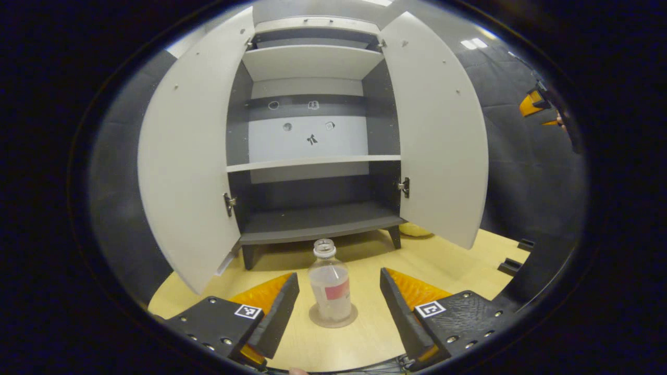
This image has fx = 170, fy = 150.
Which is closer: point (x=462, y=117), the cabinet at pixel (x=312, y=224)?
=> That would be point (x=462, y=117).
Please identify which of point (x=352, y=83) and the wooden table at pixel (x=448, y=260) is nearest the camera.
=> The wooden table at pixel (x=448, y=260), by the look of it.
Estimate the distance between the camera and point (x=294, y=116).
=> Roughly 24.4 inches.
Would you say point (x=273, y=129) sits under 20 inches away from the camera? True or false?
=> false
Which is closer: point (x=436, y=88), point (x=300, y=133)?
=> Going with point (x=436, y=88).
How far is point (x=392, y=212) from me, looking through this camera?
=> Somewhere near 21.3 inches.
How long would a straight line from point (x=392, y=212) to the cabinet at pixel (x=312, y=224) be?
=> The distance is about 10.7 inches.
